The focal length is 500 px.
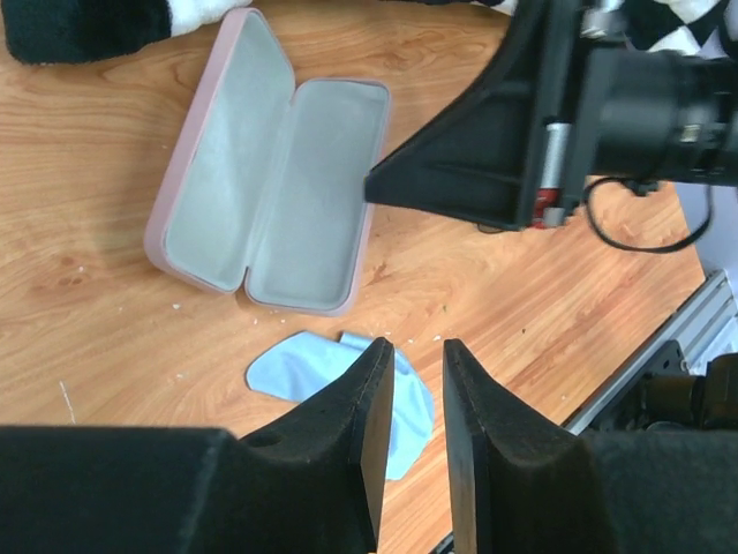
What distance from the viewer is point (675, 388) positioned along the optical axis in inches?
19.37

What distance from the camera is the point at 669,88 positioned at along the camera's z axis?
0.195m

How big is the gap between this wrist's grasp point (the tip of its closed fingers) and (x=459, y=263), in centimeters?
28.1

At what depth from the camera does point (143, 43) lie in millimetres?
276

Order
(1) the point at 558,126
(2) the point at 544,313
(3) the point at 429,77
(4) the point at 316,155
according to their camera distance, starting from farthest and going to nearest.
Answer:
(2) the point at 544,313 > (3) the point at 429,77 > (4) the point at 316,155 > (1) the point at 558,126

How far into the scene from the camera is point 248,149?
313 mm

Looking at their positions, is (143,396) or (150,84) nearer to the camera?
(143,396)

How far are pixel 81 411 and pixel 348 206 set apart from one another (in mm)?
187

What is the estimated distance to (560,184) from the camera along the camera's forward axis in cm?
21.1

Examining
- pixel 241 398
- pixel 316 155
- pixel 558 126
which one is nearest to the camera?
pixel 558 126

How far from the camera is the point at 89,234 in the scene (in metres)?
0.285

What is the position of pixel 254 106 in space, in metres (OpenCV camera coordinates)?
(-0.069, -0.104, 0.313)

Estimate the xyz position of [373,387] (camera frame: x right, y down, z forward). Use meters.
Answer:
(0.001, 0.022, 0.101)

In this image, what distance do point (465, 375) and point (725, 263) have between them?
78.3 centimetres

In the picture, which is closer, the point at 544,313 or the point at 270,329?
the point at 270,329

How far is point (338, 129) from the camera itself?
34.2 centimetres

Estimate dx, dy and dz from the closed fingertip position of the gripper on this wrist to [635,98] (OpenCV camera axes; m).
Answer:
(0.097, -0.094, 0.048)

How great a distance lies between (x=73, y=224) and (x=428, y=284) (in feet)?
0.787

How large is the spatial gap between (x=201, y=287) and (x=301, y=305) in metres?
0.057

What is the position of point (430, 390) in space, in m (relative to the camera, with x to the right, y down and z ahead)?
(0.049, 0.088, 0.383)

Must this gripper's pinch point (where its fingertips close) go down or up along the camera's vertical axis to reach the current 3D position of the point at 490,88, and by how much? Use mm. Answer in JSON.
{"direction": "up", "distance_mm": 100}

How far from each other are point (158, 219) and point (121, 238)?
0.044 meters

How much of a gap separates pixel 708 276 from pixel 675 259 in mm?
153

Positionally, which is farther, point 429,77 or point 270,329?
point 429,77

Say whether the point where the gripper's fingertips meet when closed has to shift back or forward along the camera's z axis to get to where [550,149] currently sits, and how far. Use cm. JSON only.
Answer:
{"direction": "forward", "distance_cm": 5.8}

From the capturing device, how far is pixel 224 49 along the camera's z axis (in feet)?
0.940

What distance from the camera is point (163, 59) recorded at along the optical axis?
31.9 centimetres
